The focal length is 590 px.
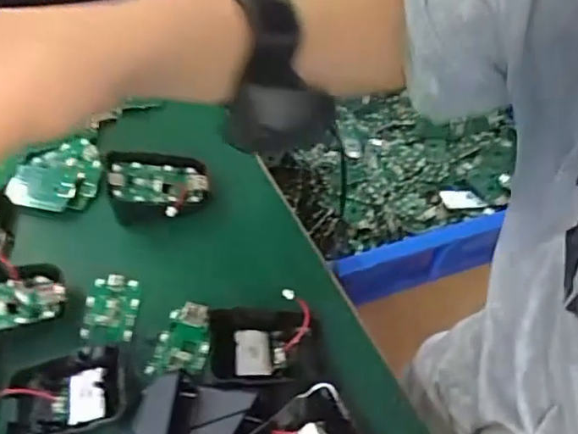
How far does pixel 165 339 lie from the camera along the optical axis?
0.369 meters

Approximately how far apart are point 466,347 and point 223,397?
0.249m

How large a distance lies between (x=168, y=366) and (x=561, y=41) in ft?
0.929

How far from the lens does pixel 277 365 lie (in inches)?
13.83

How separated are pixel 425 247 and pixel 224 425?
441 mm

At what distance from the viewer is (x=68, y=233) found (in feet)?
1.331

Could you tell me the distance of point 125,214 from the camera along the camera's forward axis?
16.14 inches

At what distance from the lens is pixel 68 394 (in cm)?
34.2

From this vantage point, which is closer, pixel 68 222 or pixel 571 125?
pixel 571 125

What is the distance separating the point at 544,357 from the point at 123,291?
0.914ft

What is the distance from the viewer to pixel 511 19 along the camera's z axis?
289mm

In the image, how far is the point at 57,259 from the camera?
1.307ft

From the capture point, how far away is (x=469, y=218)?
2.431ft

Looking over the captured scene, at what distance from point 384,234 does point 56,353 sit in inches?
18.03

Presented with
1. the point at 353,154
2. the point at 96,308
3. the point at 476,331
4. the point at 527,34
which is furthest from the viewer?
the point at 353,154

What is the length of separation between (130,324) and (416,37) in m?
0.249

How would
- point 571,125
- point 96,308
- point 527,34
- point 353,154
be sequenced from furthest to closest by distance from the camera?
point 353,154 > point 96,308 > point 571,125 > point 527,34

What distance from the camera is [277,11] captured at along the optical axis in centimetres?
30.7

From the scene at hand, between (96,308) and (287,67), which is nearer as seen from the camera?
(287,67)

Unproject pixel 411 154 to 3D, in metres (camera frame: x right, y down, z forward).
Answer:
(0.174, -0.088, 0.826)

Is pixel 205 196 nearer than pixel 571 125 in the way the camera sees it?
No

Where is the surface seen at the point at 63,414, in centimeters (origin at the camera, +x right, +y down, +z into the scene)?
(-12.7, 11.1, 33.5)

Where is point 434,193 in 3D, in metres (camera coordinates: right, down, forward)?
(0.195, -0.031, 0.781)
